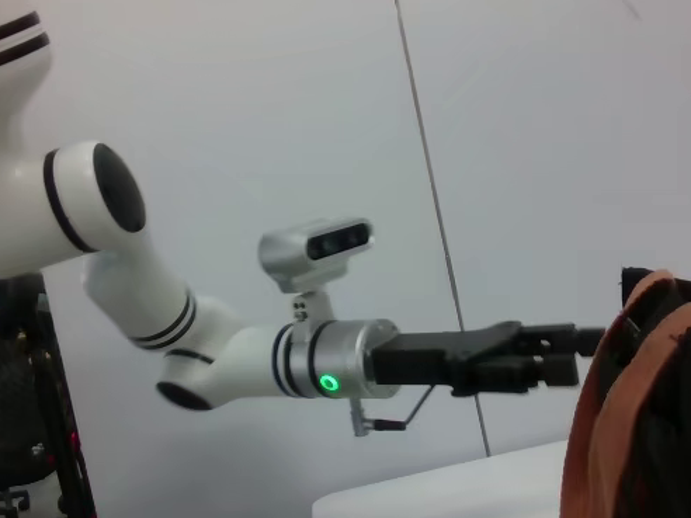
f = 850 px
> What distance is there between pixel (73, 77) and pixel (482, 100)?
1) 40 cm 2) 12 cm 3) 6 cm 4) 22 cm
1
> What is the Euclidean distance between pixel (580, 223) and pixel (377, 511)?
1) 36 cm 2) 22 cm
1
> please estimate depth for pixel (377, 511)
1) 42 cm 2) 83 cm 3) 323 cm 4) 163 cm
2
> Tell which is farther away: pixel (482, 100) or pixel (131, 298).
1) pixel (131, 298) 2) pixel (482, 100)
2
